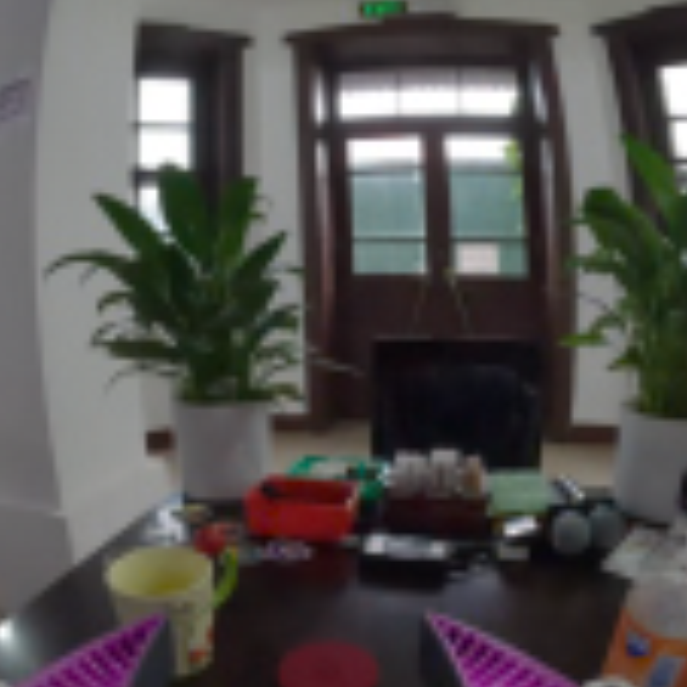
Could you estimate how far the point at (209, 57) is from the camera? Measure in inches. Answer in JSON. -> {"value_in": 141.7}
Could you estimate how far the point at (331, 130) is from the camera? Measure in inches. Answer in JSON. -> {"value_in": 148.5}
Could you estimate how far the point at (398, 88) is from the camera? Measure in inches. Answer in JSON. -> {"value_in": 147.5}
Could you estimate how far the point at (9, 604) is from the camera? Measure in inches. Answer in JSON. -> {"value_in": 55.5}
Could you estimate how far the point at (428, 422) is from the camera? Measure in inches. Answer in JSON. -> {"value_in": 49.2}
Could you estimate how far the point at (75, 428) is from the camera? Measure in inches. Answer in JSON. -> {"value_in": 54.9}
